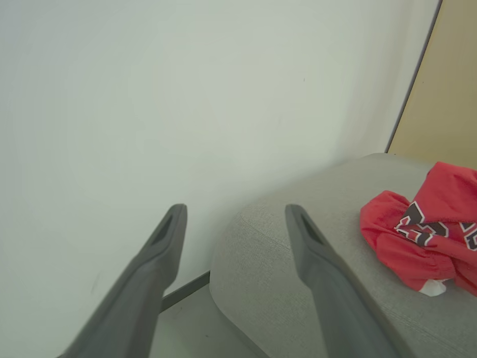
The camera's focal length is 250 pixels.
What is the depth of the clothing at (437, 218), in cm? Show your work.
Real size: about 17.2 cm
Edge pixels: (417, 290), (452, 165)
Size in pixels = sqrt((452 - 417)^2 + (290 - 165)^2) = 130 px
Distance from the camera = focal length * real size / size in pixels = 250 * 17.2 / 130 = 33.1 cm
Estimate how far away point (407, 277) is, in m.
0.320
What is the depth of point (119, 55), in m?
0.342
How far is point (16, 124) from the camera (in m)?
0.289
